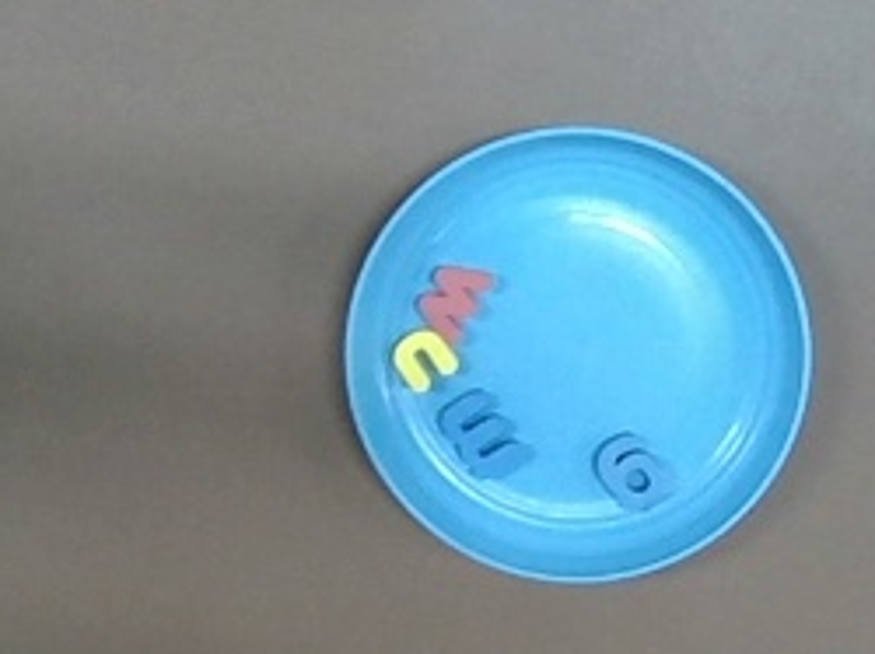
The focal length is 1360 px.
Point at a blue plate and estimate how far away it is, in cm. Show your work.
Position in the image: (582, 323)
Edges: (348, 356), (810, 356)
Size in pixels = 810 − 348 = 462 px
Physical size ≈ 19.7 cm
Distance from the camera = focal length × physical size / size in pixels = 1360 × 19.7 / 462 = 58.0 cm
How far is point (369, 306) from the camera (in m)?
0.581
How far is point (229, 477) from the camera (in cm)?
60.8
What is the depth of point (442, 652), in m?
0.617
